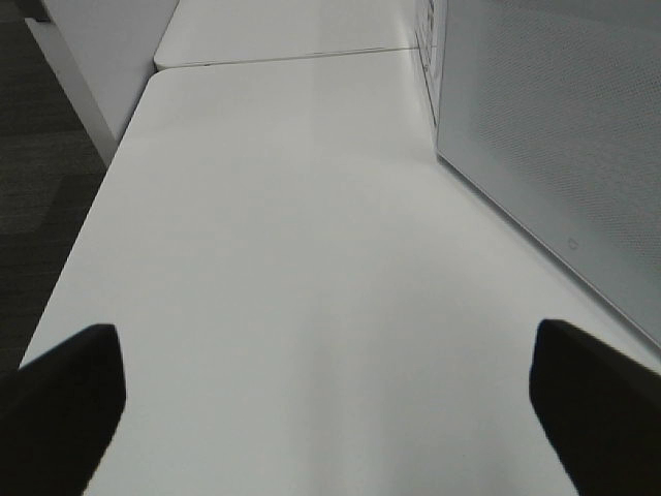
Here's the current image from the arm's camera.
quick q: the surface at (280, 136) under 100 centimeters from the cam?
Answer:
Yep.
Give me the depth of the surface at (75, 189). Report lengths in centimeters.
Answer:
167.7 centimeters.
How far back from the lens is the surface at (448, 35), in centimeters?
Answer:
43.4 centimeters.
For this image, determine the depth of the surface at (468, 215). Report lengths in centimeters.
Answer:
47.6 centimeters.
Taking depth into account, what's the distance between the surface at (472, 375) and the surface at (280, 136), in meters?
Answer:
0.340 meters.
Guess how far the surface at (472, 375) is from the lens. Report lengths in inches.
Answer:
14.6 inches.
